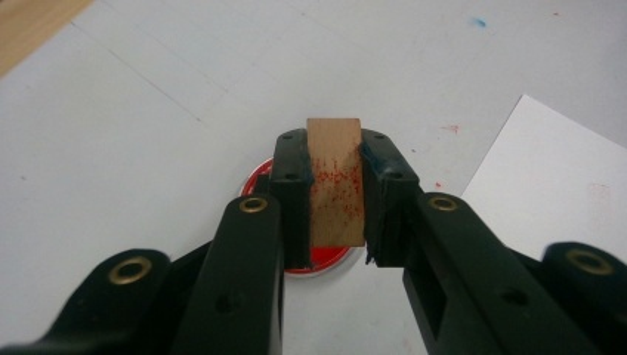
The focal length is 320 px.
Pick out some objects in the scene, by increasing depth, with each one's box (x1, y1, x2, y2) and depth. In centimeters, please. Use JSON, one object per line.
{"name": "red round container", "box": [240, 158, 350, 277], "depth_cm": 18.3}
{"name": "white paper sheet", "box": [463, 96, 627, 260], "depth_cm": 20.7}

